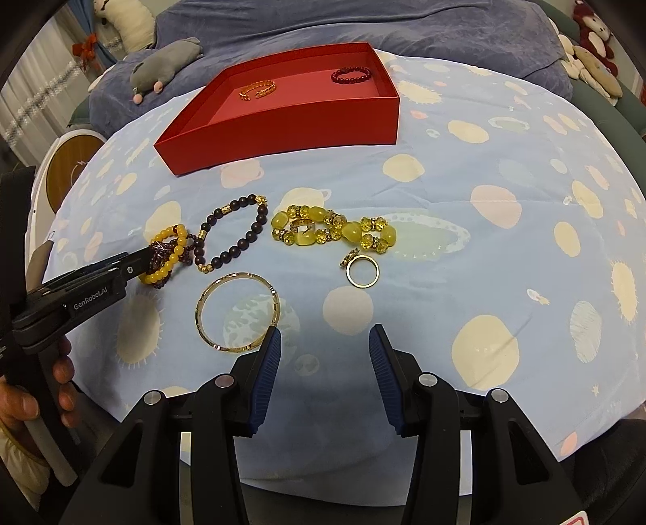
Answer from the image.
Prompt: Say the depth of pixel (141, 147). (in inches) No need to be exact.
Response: Somewhere near 12in.

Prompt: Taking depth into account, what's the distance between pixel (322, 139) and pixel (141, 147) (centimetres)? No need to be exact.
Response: The distance is about 36cm.

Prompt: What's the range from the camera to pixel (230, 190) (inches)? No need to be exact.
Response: 8in or so.

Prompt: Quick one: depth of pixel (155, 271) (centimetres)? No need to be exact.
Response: 17cm.

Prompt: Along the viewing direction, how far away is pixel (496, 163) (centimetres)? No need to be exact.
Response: It's 18cm away.

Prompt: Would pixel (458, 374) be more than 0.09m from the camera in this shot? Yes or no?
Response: Yes.

